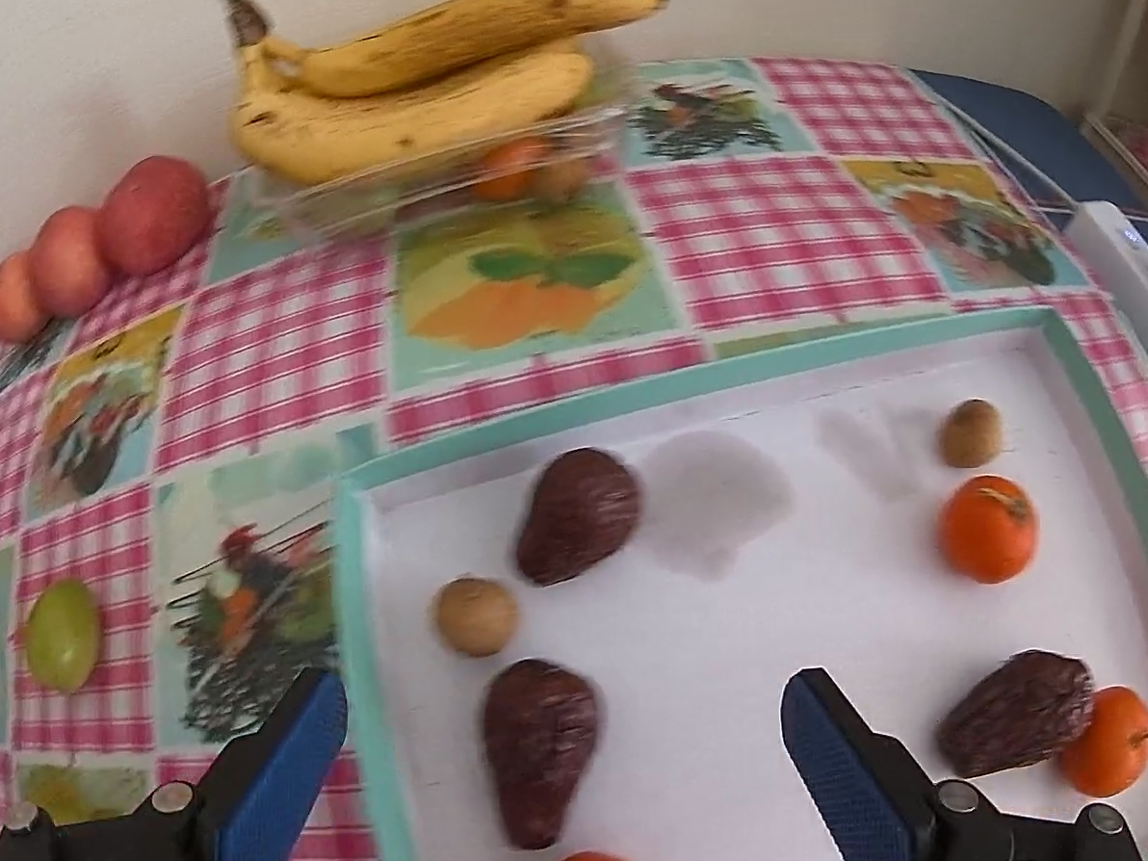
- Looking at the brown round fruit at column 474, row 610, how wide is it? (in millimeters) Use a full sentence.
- The span of the brown round fruit at column 474, row 610 from edge to edge is 25mm.
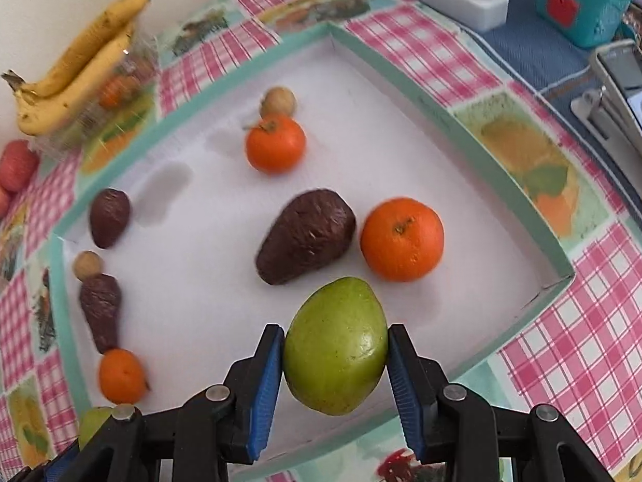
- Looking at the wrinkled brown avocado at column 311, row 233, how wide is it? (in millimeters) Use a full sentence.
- The span of the wrinkled brown avocado at column 311, row 233 from edge to edge is 33mm.
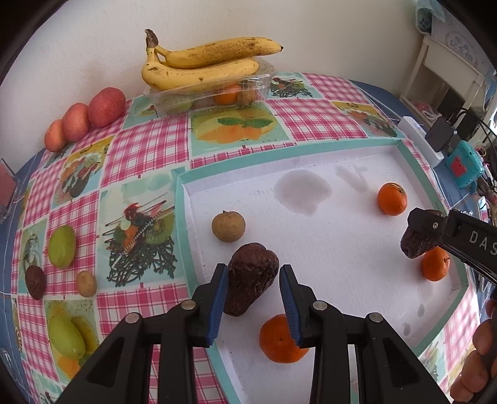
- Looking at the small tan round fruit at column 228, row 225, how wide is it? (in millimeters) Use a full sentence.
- The span of the small tan round fruit at column 228, row 225 from edge to edge is 26mm.
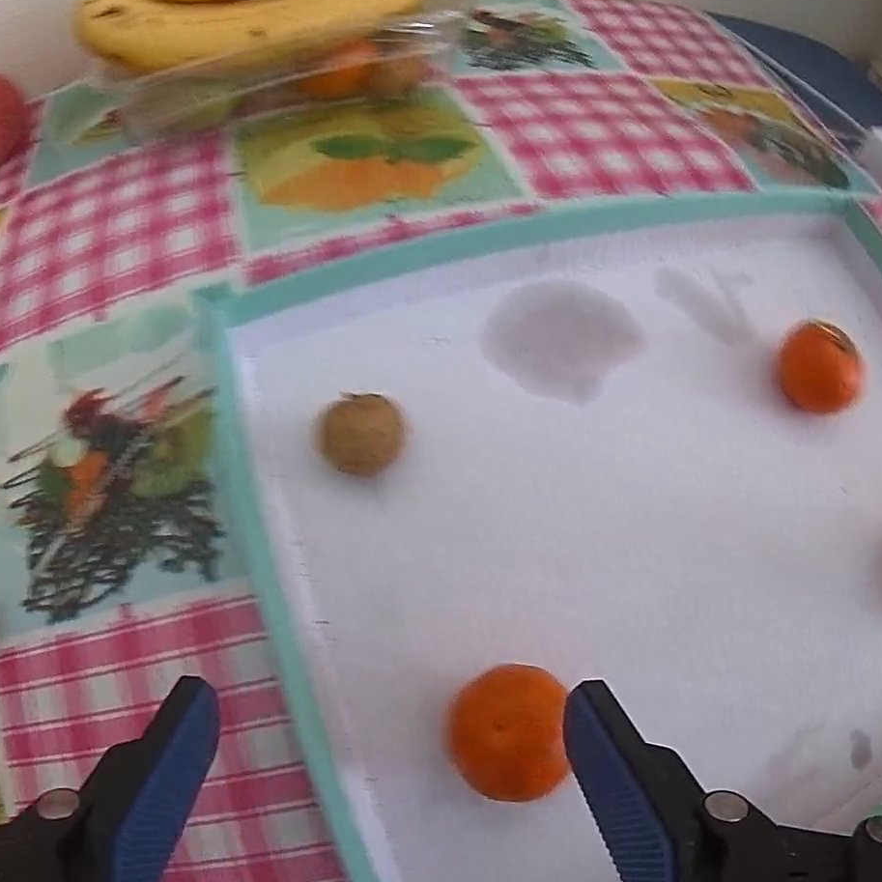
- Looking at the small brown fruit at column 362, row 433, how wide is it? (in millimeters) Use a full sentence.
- The span of the small brown fruit at column 362, row 433 from edge to edge is 25mm.
